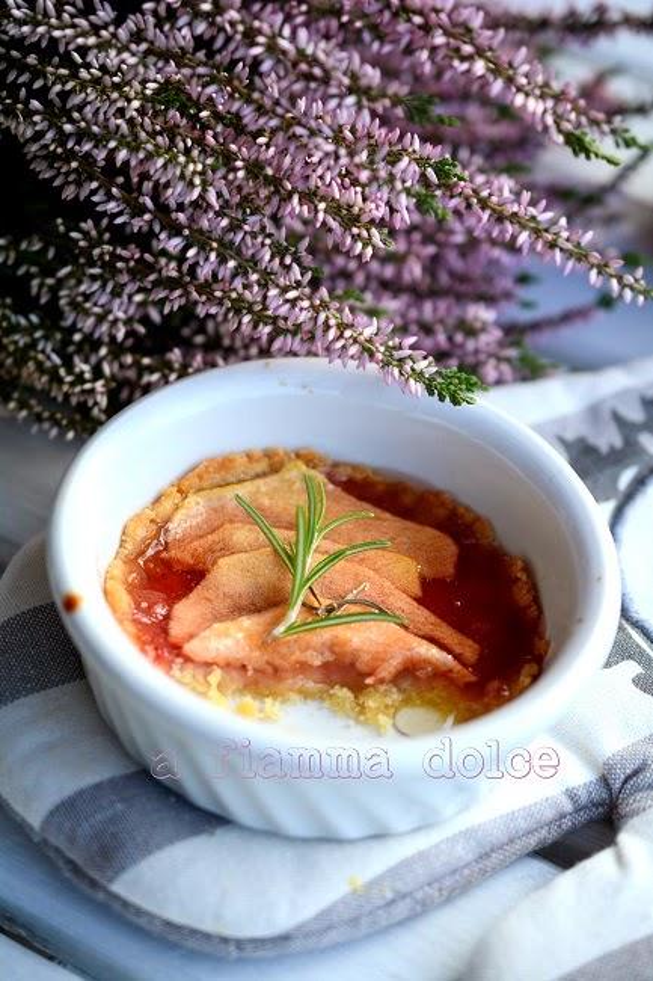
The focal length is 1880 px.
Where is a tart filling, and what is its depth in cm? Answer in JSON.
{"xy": [341, 661], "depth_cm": 33.6}
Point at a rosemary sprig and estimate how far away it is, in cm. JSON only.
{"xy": [314, 572], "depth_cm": 33.8}
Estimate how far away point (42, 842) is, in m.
0.326
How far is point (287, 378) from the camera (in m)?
0.373
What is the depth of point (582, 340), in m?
0.486
